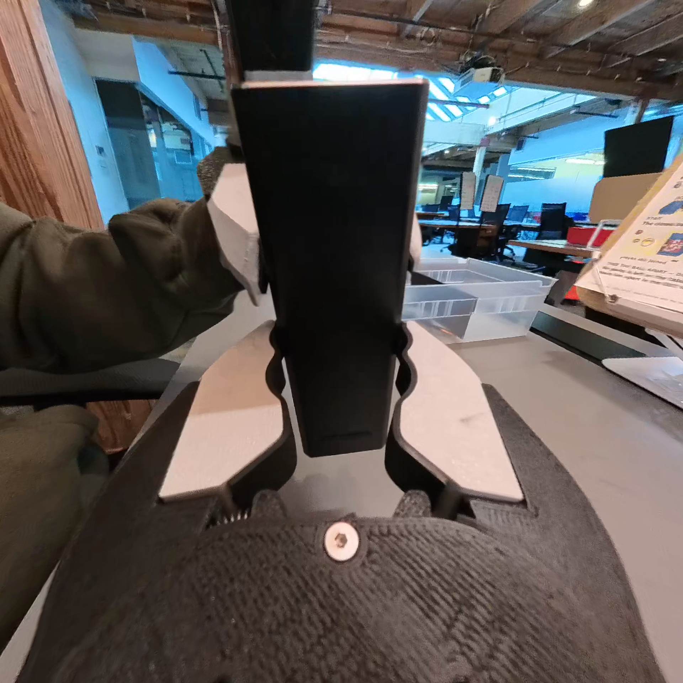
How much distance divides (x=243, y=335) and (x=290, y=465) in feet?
1.363

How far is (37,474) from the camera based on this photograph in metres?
0.194

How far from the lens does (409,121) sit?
7.6 cm

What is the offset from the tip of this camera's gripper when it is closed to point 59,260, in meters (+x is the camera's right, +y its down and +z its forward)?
(-0.240, -0.061, 0.099)

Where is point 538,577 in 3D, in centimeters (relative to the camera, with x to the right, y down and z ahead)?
(3.2, 3.8, 4.6)

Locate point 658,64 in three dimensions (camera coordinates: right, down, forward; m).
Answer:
(5.169, -4.513, 4.676)

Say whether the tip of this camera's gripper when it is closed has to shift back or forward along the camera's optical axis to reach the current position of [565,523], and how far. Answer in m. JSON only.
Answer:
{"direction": "back", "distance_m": 0.088}

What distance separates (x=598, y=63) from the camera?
15.398ft

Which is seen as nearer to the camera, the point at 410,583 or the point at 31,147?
the point at 410,583

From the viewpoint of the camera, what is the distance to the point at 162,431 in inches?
2.93

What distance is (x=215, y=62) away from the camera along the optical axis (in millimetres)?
4939

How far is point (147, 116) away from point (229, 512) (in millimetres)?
6526

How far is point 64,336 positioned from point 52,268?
6.0 centimetres

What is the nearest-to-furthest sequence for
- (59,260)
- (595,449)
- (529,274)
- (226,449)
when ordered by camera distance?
(226,449)
(59,260)
(595,449)
(529,274)

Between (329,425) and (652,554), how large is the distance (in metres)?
0.229

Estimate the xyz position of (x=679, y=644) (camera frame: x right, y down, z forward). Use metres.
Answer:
(0.170, 0.153, 0.145)

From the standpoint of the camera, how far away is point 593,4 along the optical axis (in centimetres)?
390.0

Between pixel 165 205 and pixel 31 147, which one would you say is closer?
pixel 165 205

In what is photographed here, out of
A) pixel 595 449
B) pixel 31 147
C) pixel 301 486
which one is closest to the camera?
pixel 301 486

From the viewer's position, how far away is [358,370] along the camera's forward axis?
12.6 cm

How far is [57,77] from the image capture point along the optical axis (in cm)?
63.0

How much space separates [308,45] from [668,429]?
0.455 m

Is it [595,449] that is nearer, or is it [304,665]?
[304,665]

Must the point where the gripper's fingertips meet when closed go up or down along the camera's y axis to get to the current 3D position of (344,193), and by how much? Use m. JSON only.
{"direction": "up", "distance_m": 0.036}

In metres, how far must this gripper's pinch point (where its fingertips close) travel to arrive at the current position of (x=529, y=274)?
0.494

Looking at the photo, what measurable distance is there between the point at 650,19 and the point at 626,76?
3.053 feet

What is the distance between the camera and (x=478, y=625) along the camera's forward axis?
0.135ft
